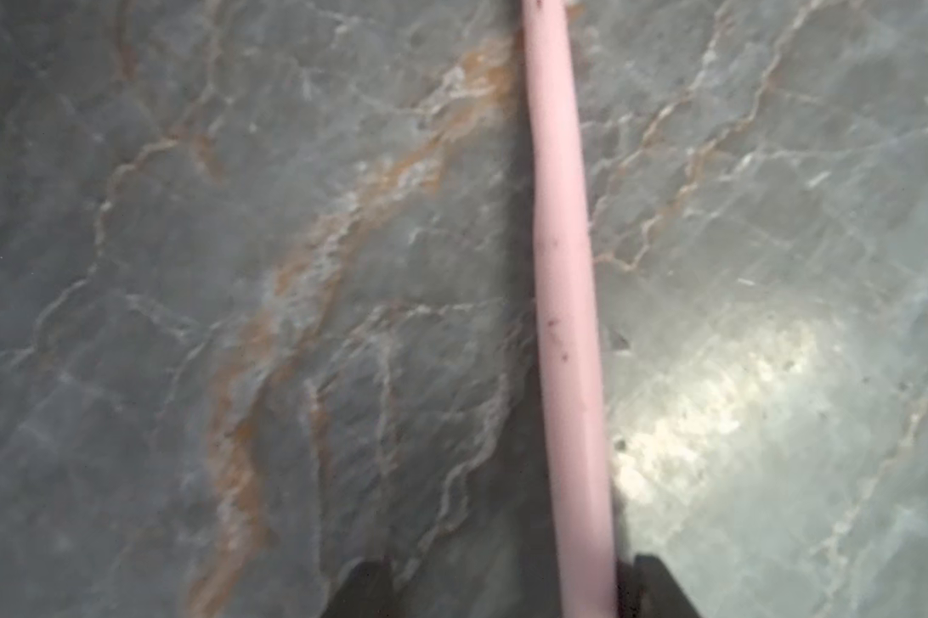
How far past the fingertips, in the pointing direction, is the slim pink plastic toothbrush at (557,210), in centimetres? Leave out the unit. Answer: 2.2
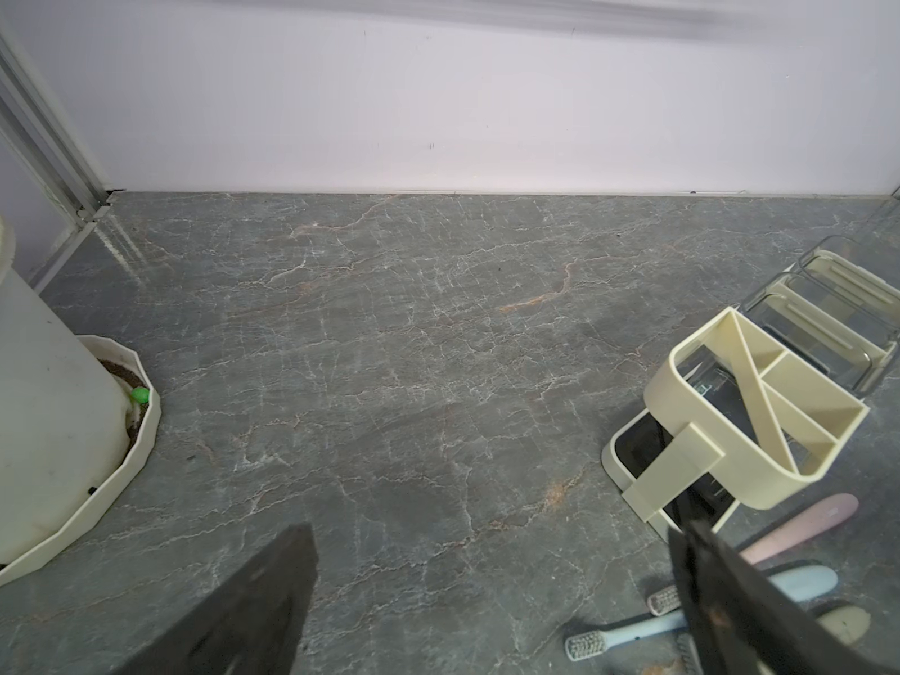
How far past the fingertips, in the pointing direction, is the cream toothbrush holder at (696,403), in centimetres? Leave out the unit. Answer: 9.4
